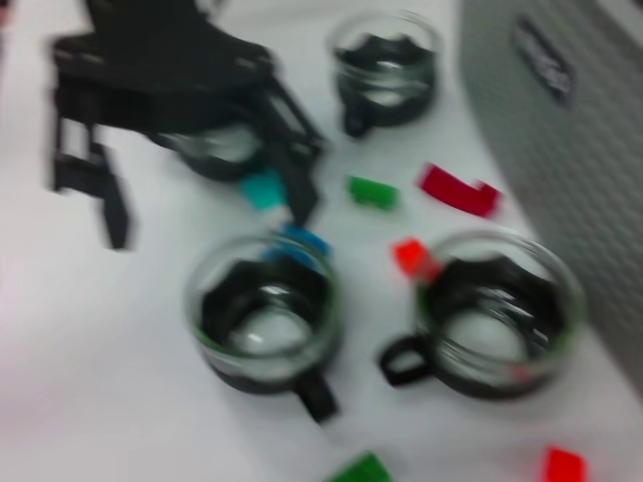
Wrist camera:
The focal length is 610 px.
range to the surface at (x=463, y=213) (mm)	373
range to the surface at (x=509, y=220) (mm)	365
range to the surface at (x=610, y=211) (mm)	262
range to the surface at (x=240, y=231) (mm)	377
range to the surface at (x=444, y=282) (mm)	319
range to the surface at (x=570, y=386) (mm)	299
